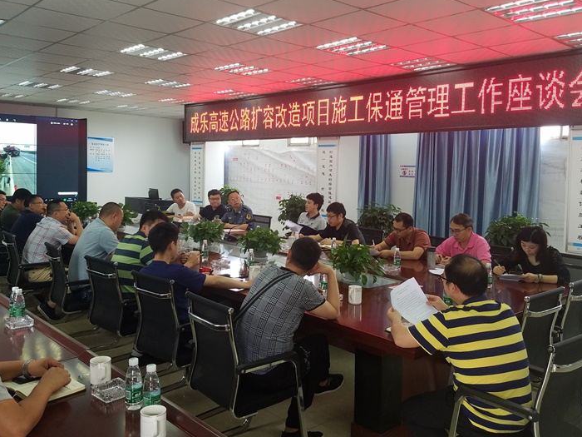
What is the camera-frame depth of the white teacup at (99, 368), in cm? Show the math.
Edge pixels: (100, 355), (100, 384)
True size across the line of sight ≈ 11.7 cm
Size in pixels = 384 - 355 = 29 px
Focal length ≈ 500 px
Distance from the camera = focal length * true size / size in pixels = 500 * 11.7 / 29 = 201.7 cm
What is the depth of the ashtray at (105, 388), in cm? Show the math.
Edge pixels: (91, 394), (125, 384)
True size across the line of sight ≈ 13.4 cm
Size in pixels = sqrt((125 - 91)^2 + (394 - 384)^2) = 35 px
Distance from the camera = focal length * true size / size in pixels = 500 * 13.4 / 35 = 191.4 cm
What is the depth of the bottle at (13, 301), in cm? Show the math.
Edge pixels: (15, 286), (12, 317)
True size across the line of sight ≈ 17.7 cm
Size in pixels = sqrt((15 - 12)^2 + (317 - 286)^2) = 31 px
Distance from the camera = focal length * true size / size in pixels = 500 * 17.7 / 31 = 285.5 cm
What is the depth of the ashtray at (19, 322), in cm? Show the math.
Edge pixels: (4, 324), (34, 320)
True size across the line of sight ≈ 16.0 cm
Size in pixels = sqrt((34 - 4)^2 + (324 - 320)^2) = 30 px
Distance from the camera = focal length * true size / size in pixels = 500 * 16.0 / 30 = 266.7 cm
